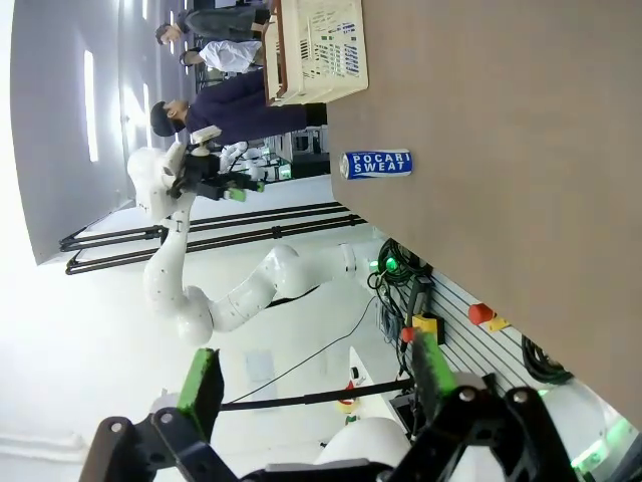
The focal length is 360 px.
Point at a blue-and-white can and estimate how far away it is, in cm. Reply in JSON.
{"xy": [377, 164], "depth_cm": 64.7}
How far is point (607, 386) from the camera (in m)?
0.272
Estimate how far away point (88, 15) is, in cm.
241.2
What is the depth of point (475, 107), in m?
0.449
